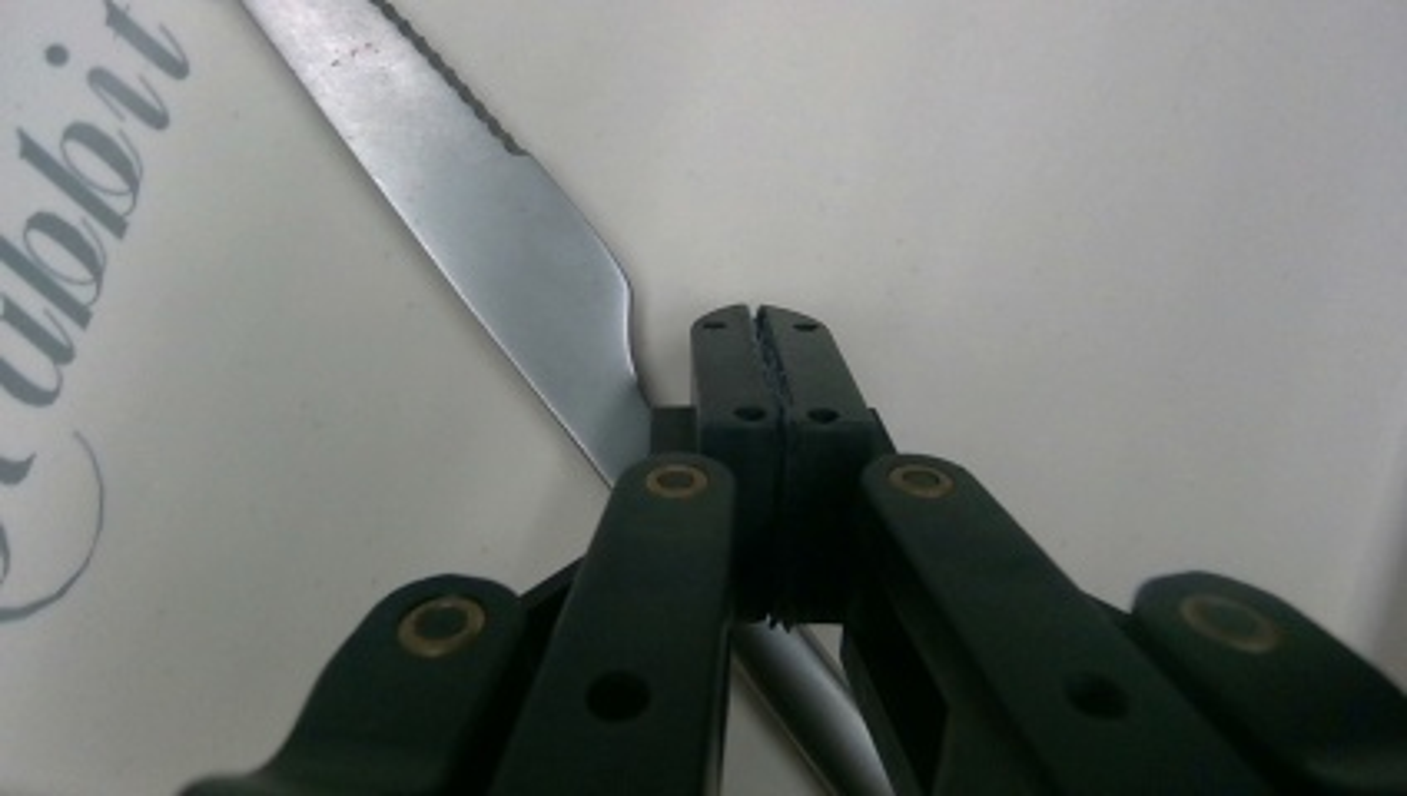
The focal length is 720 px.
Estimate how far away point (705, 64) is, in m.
0.111
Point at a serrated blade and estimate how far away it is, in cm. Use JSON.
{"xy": [482, 217], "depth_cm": 10.7}
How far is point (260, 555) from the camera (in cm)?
10.3
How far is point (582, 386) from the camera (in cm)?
10.9
